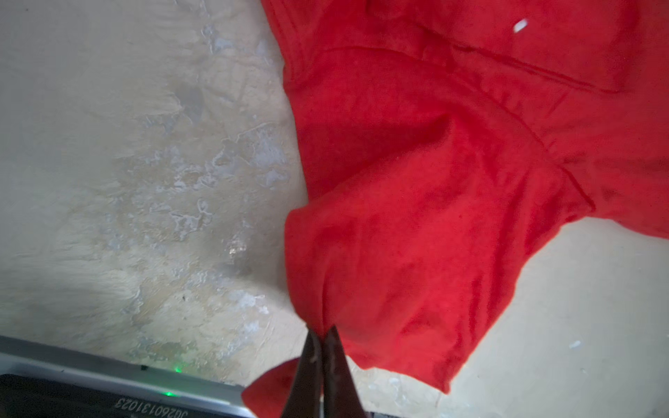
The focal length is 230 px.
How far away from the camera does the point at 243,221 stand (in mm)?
143

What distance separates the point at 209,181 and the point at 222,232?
0.097ft

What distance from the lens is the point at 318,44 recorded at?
0.130 metres

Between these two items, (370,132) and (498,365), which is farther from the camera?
(498,365)

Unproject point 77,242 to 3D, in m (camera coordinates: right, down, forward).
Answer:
(-0.145, 0.023, 0.139)

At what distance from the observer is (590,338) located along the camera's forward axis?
0.171m

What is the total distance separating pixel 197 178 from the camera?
138 mm

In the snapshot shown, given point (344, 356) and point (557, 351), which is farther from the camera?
point (557, 351)

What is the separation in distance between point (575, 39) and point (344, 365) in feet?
0.669

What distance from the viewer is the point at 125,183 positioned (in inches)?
5.35

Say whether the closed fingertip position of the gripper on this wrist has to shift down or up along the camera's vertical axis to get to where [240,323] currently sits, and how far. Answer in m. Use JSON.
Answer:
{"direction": "down", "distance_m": 0.023}

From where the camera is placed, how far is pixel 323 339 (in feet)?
0.271

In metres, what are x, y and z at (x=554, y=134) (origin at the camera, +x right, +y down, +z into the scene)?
(0.143, -0.038, 0.143)

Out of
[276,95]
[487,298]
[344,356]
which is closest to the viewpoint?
[344,356]

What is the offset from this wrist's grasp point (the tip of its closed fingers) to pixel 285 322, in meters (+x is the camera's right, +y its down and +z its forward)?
(-0.023, 0.023, 0.060)

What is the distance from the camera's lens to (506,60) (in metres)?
0.136

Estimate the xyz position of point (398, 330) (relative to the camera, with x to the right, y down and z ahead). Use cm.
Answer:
(5.0, 7.7, 15.0)

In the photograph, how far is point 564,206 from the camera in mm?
149

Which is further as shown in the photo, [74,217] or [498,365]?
[498,365]

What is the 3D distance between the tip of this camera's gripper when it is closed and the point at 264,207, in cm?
7.6

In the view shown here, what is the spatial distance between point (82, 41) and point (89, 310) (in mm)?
145

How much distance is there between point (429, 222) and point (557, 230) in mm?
86

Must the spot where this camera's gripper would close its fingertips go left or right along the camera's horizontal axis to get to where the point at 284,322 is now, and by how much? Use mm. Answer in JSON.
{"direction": "left", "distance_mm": 24}

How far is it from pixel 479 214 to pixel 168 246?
19.5 cm

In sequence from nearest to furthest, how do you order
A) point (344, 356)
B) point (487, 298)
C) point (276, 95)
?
1. point (344, 356)
2. point (276, 95)
3. point (487, 298)

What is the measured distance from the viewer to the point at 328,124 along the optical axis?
137mm

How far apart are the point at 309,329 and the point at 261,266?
6.7cm
